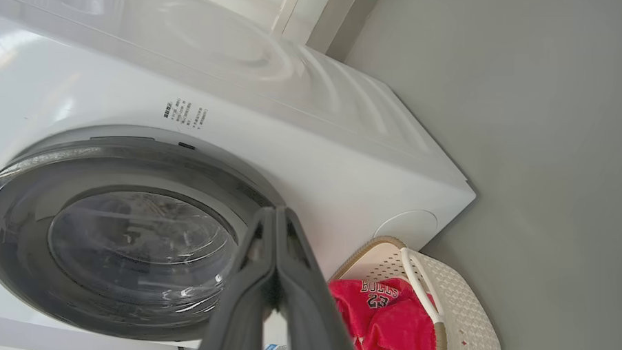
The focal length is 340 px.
| viewer distance to the spot at pixel x=500, y=195 | 58.1 centimeters |
| greater camera distance (the spot at pixel x=70, y=173, the spot at pixel x=417, y=345) | the spot at pixel x=417, y=345 |
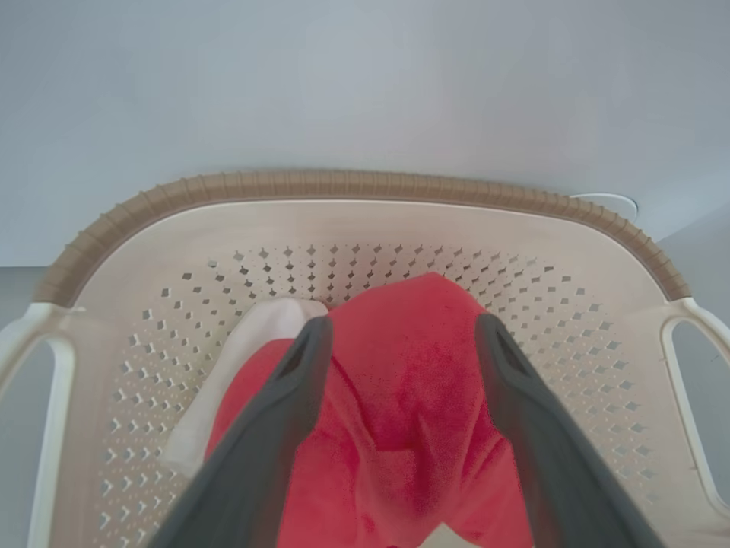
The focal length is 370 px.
| viewer distance to the spot at pixel x=195, y=113 | 15.2 centimeters |
| greater camera distance (the spot at pixel x=609, y=116, the spot at pixel x=571, y=23) | the spot at pixel x=609, y=116 |
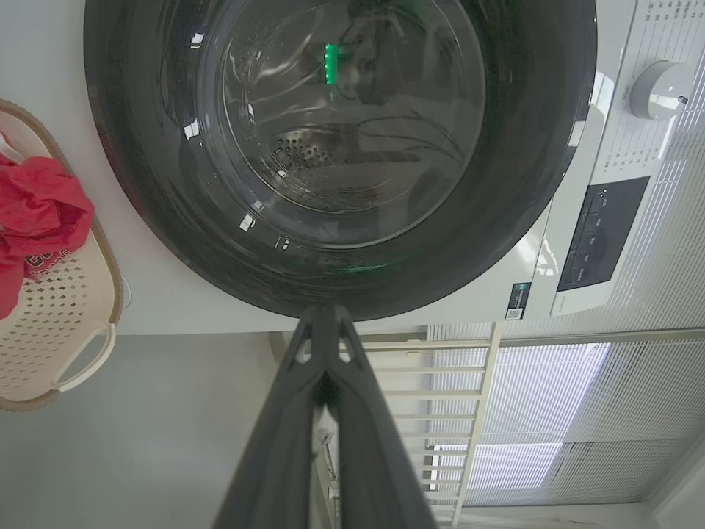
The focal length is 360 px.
| viewer distance to the spot at pixel x=468, y=466 | 220.8 centimeters |
| greater camera distance (the spot at pixel x=161, y=190, the spot at pixel x=23, y=314) | the spot at pixel x=23, y=314 |
